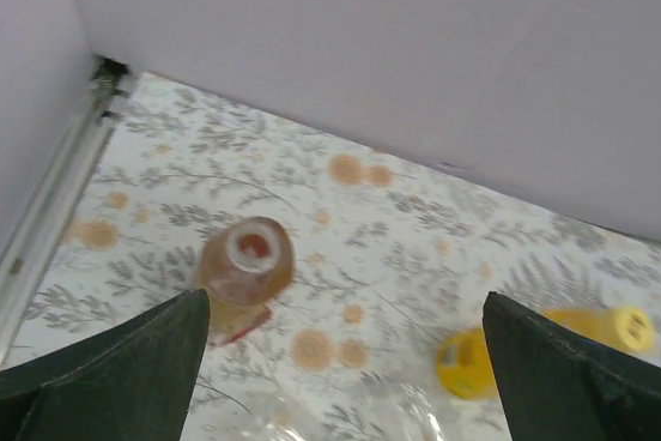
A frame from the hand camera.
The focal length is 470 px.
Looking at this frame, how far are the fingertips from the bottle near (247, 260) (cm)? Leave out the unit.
15.3
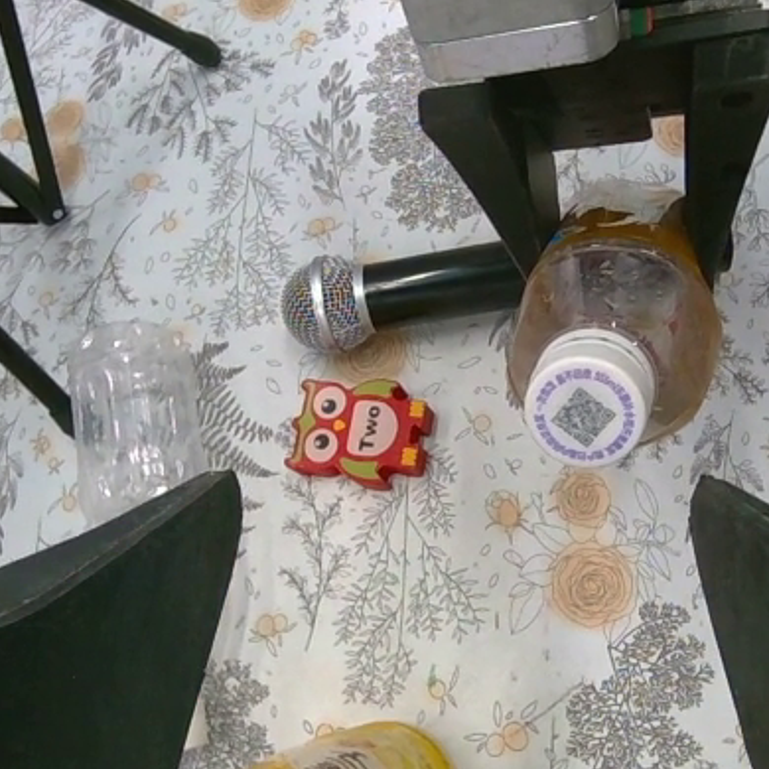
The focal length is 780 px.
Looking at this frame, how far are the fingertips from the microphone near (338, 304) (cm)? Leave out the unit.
25.6
